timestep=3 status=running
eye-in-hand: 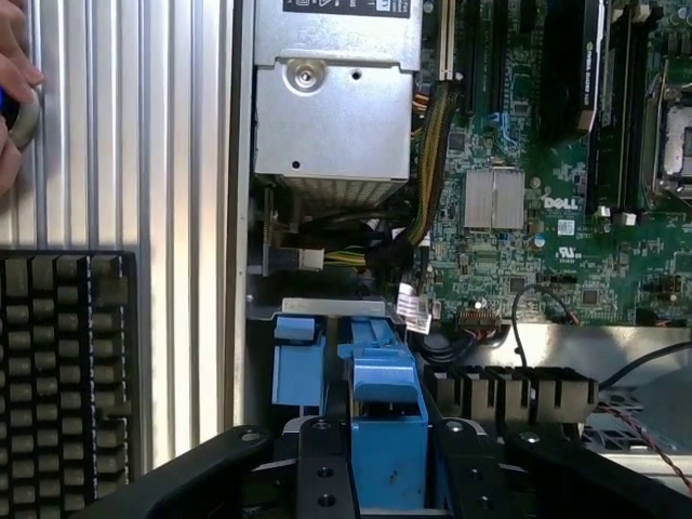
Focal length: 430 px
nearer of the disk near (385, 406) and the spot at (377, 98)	the disk near (385, 406)
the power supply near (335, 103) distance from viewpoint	7 inches
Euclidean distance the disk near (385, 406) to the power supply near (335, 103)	5 inches
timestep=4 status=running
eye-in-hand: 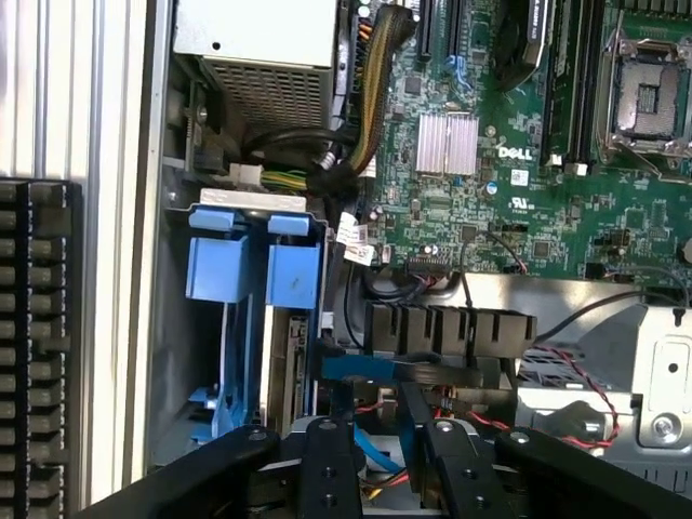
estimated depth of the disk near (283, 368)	8 inches
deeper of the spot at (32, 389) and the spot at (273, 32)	the spot at (32, 389)
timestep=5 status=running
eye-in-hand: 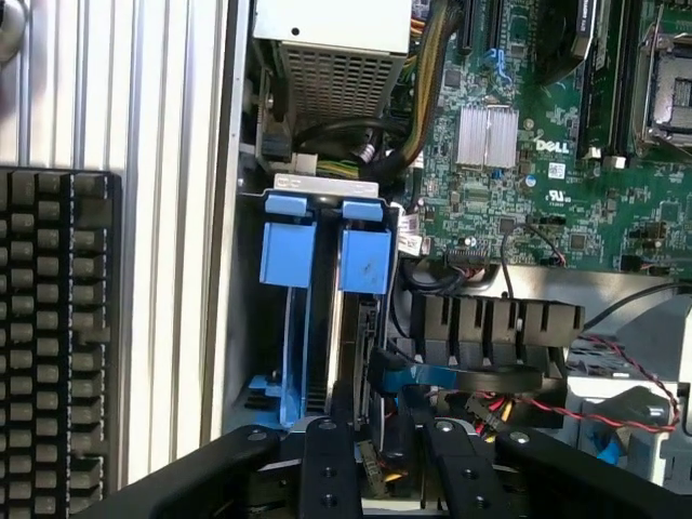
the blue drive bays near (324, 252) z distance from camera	8 inches
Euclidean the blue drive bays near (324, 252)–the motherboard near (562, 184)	9 inches
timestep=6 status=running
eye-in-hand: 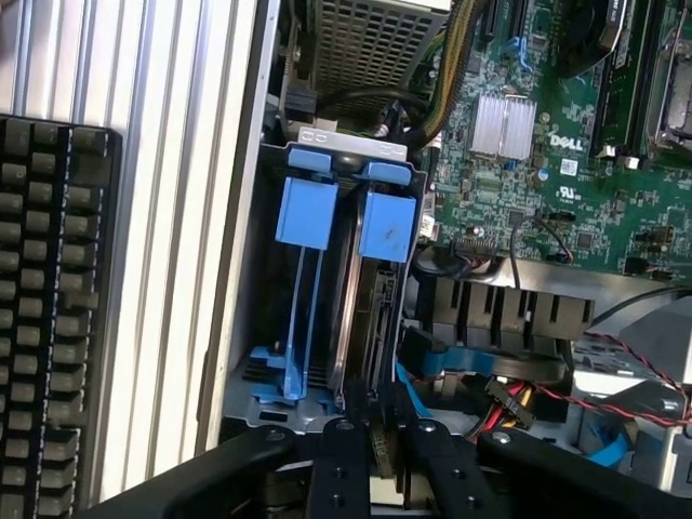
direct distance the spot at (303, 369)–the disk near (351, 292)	2 inches
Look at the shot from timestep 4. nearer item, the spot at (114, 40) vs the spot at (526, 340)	the spot at (526, 340)
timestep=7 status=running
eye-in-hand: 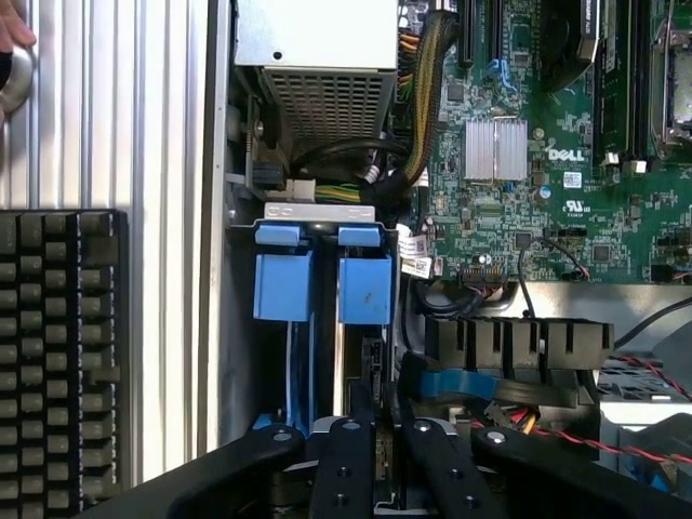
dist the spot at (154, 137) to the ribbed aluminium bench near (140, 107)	1 inch
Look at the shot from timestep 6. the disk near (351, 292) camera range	7 inches
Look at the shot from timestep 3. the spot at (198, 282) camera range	14 inches
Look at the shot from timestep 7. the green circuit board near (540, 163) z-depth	12 inches
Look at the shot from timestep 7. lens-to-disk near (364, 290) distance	7 inches
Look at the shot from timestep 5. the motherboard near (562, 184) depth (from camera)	13 inches
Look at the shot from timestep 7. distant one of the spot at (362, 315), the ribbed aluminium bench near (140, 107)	the ribbed aluminium bench near (140, 107)
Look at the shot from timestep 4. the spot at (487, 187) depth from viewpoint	12 inches
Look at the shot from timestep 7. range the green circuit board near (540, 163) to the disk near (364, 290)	8 inches
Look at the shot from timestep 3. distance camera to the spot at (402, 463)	4 inches
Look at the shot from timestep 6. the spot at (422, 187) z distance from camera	7 inches
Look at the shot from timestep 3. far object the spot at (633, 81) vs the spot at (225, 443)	the spot at (633, 81)
